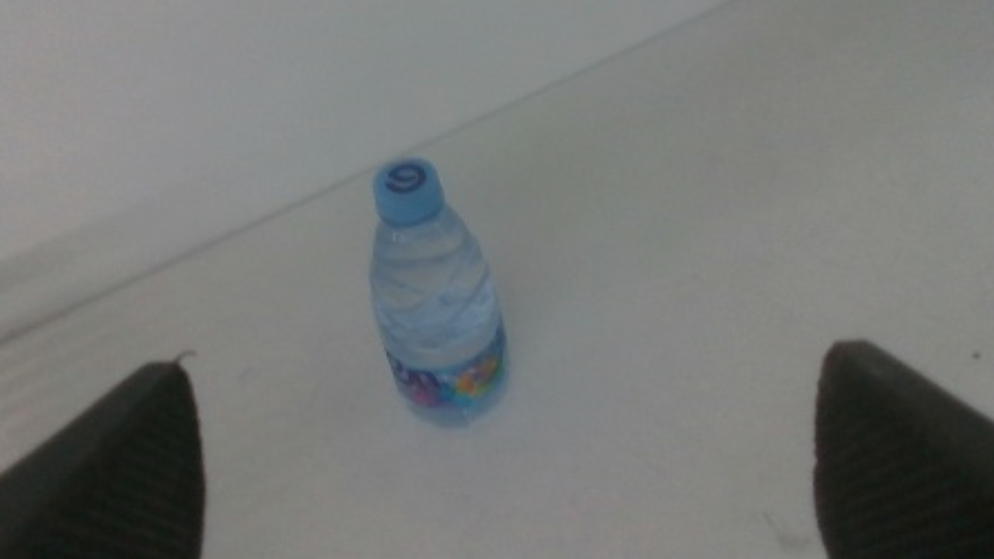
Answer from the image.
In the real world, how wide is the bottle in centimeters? Approx. 5.9 cm.
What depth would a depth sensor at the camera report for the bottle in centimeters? Approx. 47.8 cm.
